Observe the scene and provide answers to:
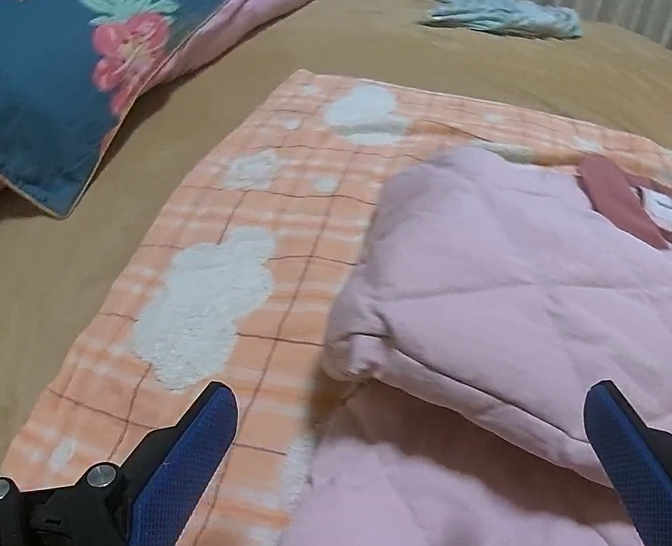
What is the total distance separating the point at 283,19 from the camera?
30.23 inches

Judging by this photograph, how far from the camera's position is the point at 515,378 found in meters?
0.151

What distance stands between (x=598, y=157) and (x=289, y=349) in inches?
14.27

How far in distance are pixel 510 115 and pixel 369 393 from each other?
0.430 m

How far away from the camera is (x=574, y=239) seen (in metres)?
0.199

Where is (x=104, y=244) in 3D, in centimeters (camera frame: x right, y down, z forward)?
(-20.9, -2.4, 34.0)

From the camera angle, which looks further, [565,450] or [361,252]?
[361,252]

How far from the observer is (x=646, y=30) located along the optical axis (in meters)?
1.758

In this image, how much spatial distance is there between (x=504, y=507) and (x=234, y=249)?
0.260 meters

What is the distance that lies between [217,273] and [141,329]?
0.072 m

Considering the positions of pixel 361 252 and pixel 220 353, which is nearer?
pixel 220 353

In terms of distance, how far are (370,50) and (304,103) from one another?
0.248 meters

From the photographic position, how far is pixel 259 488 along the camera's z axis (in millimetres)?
204

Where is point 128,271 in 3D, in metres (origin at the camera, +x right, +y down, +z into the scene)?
(-0.169, -0.001, 0.317)

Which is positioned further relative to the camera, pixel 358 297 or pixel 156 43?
pixel 156 43

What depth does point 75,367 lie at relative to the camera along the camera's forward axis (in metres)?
0.253

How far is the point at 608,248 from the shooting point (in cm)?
19.7

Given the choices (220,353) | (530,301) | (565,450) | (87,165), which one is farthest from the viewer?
(87,165)

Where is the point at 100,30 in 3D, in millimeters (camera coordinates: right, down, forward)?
(-283, -269, 376)

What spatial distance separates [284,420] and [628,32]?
1.649 metres

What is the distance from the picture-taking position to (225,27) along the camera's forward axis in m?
0.560

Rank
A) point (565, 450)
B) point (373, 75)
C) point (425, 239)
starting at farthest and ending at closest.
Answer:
point (373, 75) → point (425, 239) → point (565, 450)

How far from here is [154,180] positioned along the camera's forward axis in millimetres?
398
